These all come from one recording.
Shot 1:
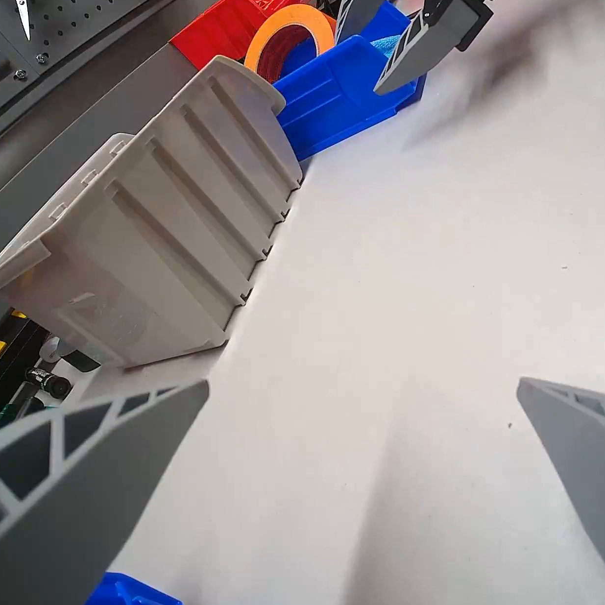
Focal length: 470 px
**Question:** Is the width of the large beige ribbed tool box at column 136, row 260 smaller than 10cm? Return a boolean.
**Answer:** false

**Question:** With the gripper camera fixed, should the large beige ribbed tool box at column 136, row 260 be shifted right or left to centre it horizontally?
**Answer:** right

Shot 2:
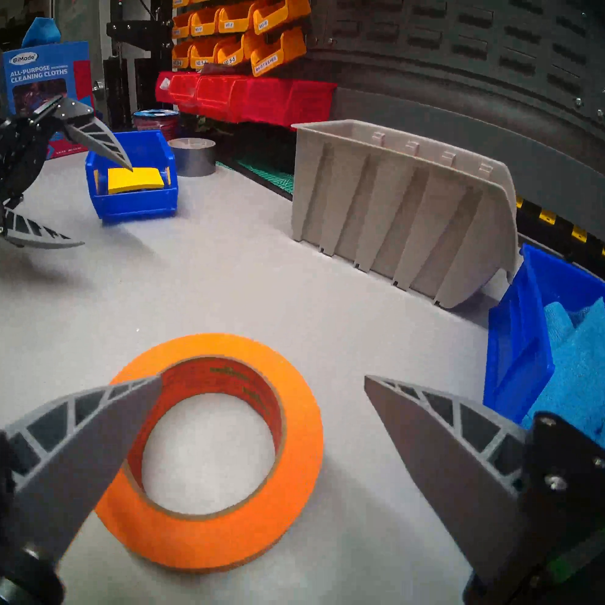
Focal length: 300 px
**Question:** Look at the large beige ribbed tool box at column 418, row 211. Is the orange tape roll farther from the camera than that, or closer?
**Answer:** closer

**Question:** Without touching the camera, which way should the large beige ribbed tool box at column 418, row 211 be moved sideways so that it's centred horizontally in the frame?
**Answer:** left

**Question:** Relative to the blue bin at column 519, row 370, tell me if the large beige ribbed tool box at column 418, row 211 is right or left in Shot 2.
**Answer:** left

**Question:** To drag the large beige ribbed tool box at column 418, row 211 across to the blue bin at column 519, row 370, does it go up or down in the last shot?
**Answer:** down

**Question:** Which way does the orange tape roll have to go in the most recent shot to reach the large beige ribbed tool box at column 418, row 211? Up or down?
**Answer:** up

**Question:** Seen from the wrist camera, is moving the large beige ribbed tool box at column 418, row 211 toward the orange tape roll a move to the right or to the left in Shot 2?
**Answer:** left

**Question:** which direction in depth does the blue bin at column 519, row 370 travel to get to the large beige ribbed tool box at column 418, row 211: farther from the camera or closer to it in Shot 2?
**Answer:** farther

